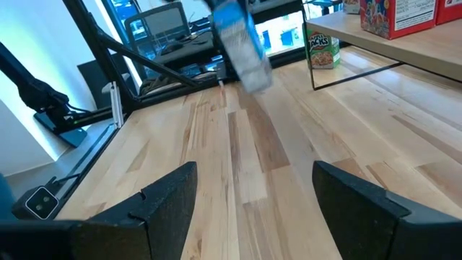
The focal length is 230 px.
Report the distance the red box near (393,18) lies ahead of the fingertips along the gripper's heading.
approx. 16.0 cm
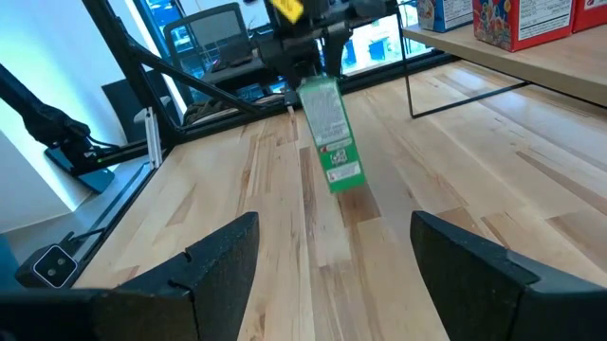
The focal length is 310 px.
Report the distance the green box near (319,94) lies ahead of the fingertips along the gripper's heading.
approx. 21.5 cm
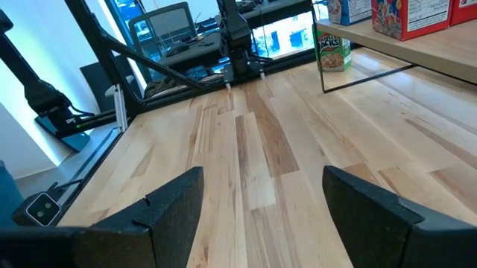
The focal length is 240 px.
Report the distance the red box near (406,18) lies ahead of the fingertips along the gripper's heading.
approx. 16.0 cm
